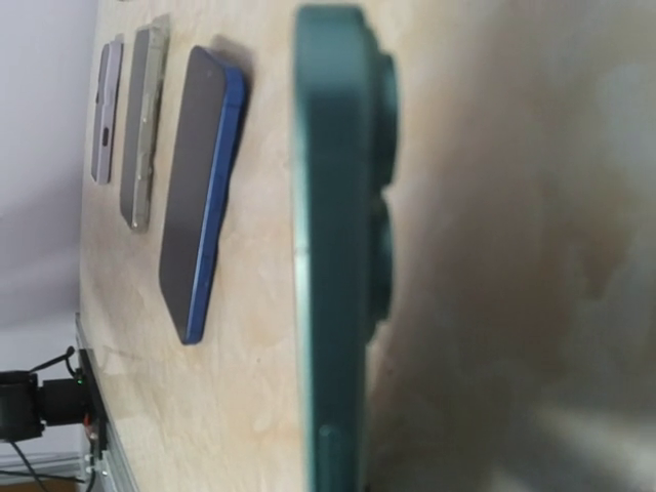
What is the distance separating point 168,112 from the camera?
1.073 feet

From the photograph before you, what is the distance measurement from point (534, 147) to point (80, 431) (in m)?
0.96

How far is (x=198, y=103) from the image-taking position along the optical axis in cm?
24.1

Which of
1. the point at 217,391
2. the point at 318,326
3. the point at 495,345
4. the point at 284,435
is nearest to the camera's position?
the point at 318,326

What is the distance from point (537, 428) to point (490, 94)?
0.07 meters

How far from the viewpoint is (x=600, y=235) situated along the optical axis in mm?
87

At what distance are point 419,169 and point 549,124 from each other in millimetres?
38

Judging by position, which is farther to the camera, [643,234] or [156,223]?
[156,223]

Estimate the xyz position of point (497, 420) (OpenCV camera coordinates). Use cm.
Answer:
(3.7, 3.7, 10.6)

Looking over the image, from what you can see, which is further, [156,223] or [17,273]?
[17,273]

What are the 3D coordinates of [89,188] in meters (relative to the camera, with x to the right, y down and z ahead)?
(-0.319, -0.080, 0.677)

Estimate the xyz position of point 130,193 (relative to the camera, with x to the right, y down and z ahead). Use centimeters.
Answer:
(-14.1, -3.9, 36.8)

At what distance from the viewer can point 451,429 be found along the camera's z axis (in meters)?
0.12

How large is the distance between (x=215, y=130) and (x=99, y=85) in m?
0.38

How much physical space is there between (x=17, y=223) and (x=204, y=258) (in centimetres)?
67.0

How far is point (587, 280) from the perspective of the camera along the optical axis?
89 mm

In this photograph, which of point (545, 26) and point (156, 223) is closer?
point (545, 26)

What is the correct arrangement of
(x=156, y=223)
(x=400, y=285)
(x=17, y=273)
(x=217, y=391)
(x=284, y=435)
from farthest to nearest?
(x=17, y=273) > (x=156, y=223) > (x=217, y=391) > (x=284, y=435) > (x=400, y=285)

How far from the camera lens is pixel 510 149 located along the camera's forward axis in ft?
0.34

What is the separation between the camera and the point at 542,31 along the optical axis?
96 millimetres

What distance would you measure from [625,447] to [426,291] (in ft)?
0.19

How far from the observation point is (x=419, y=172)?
128 millimetres

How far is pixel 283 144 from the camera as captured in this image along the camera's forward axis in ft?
0.62
